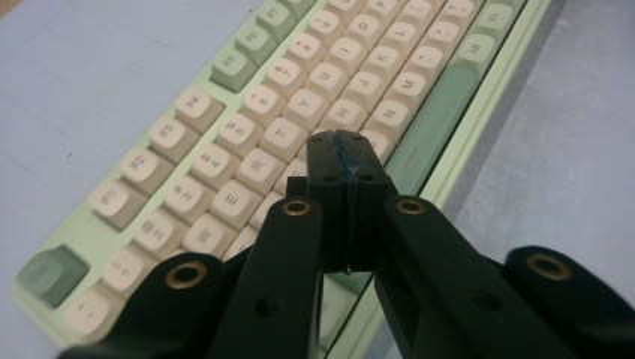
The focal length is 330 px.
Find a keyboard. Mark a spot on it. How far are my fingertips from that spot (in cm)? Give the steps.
Where the fingertips would meet: pixel (332, 165), depth ≈ 10.8 cm
Keyboard: pixel (391, 71), depth ≈ 16.1 cm
Forward = object depth - fingertip depth = 16.1 - 10.8 = 5.3 cm
Right of the fingertips ≈ 3.2 cm
Down from the fingertips ≈ -4.9 cm
Distance = √(forward² + right² + down²) = √(5.3² + 3.2² + (-4.9)²) = 7.9 cm
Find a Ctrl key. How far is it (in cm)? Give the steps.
Pixel: (51, 274)
Edge pixels: (33, 257), (71, 289)
Apparent size = √((71 - 33)² + (289 - 257)²) = 50 px
Real size ≈ 1.9 cm
Distance from the camera = focal length × real size / apparent size = 330 × 1.9 / 50 = 12.5 cm
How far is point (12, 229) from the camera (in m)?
0.186
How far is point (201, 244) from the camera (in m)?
0.133
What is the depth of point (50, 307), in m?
0.133
